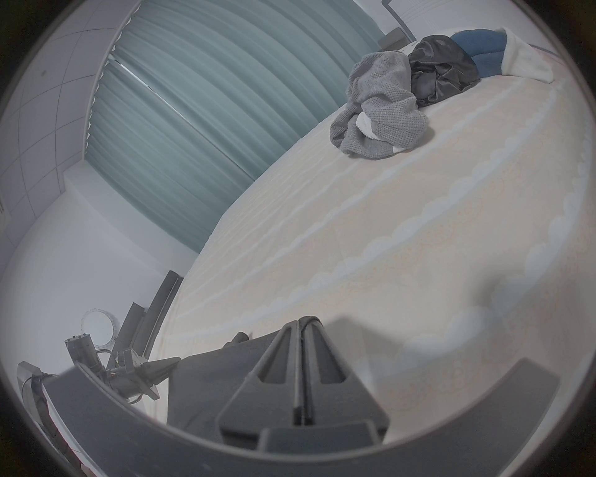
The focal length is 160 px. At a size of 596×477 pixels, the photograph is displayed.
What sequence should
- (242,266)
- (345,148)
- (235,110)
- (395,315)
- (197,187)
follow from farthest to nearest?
(197,187) > (235,110) > (242,266) > (345,148) > (395,315)

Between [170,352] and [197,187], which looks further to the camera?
[197,187]

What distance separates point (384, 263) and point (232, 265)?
1.011ft

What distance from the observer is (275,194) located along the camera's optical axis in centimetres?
44.7

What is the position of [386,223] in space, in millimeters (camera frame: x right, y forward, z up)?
(74, 124, 13)

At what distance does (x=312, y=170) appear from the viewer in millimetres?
342

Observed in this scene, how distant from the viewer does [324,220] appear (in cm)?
19.2

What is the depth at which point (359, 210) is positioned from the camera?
15.8 centimetres

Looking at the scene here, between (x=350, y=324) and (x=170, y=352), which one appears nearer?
(x=350, y=324)

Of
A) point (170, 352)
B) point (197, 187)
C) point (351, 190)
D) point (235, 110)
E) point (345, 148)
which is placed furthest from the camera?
point (197, 187)

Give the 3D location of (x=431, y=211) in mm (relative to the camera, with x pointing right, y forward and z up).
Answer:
(100, 99, 21)

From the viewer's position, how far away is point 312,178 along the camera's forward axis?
0.309 meters

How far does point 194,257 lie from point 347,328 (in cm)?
269.4

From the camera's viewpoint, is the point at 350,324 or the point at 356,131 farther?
the point at 356,131

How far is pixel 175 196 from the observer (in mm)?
1600

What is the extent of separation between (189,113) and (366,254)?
1762 millimetres

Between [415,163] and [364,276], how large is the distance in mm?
131

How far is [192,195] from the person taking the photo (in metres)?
1.609

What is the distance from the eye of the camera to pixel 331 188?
22.6 cm

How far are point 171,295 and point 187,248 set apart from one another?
756 mm

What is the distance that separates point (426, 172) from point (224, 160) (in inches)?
63.99

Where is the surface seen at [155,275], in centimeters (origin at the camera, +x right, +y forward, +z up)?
(-208.0, 184.5, -52.3)

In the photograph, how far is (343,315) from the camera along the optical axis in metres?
0.105
